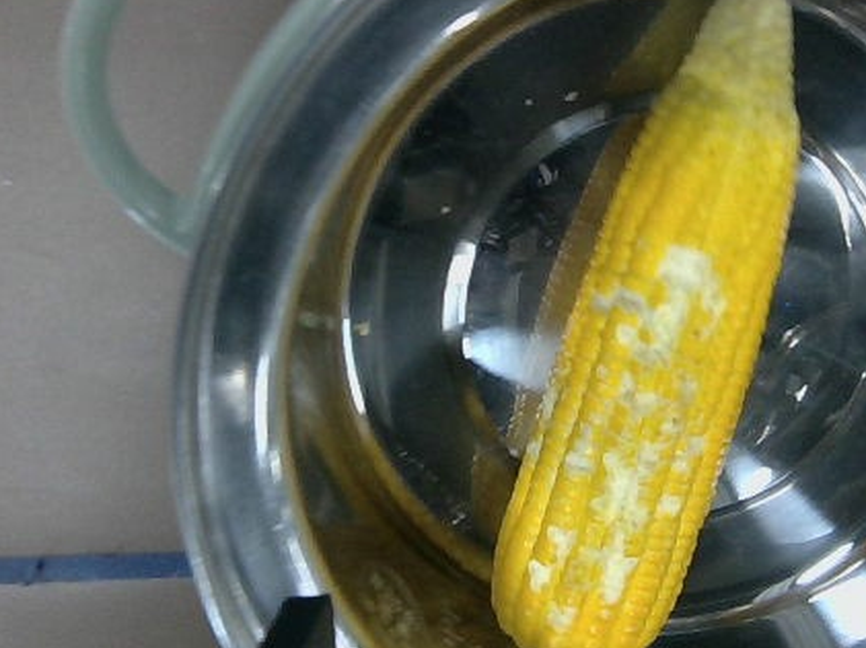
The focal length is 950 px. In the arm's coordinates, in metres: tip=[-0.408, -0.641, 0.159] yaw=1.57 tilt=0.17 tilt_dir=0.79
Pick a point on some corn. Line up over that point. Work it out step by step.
Corn: at (624, 455)
Where the gripper would land: (558, 440)
Offset right in the picture ≈ 0.015 m
Offset up in the picture ≈ -0.003 m
Picture right, in the arm's axes = (cos(yaw), sin(yaw)) = (cos(1.57), sin(1.57)) = (0.001, 1.000)
Picture up, in the arm's axes = (-sin(yaw), cos(yaw)) = (-1.000, 0.001)
Move = offset right × picture right + offset up × picture up = 0.015 × (0.001, 1.000) + (-0.003) × (-1.000, 0.001) = (0.003, 0.015) m
Goal = tip + move = (-0.408, -0.641) + (0.003, 0.015) = (-0.405, -0.626) m
Distance to move = √(0.003² + 0.015²) = 0.015 m
Already lined up (within 0.02 m)? 0.015 < 0.02, so yes
